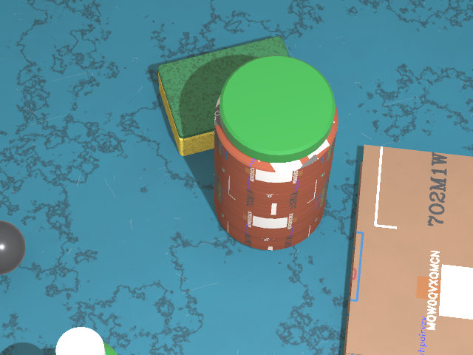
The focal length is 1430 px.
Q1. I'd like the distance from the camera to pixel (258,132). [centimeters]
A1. 94.1 centimetres

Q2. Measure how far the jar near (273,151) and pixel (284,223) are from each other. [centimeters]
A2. 10.1 centimetres

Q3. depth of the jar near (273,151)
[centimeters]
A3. 93.5 centimetres

